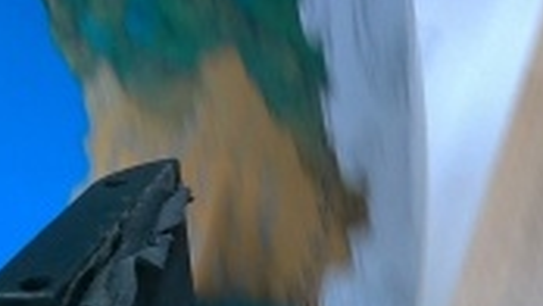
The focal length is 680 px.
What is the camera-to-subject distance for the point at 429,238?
5.83 inches

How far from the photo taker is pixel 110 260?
0.079m

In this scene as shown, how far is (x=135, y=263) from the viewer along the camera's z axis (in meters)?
0.083

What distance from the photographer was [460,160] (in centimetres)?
16.0

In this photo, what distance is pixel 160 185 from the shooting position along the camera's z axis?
0.313 ft

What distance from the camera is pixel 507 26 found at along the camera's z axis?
0.186m

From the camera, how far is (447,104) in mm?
171

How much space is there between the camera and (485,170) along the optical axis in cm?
15.8

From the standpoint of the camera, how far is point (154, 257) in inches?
3.45
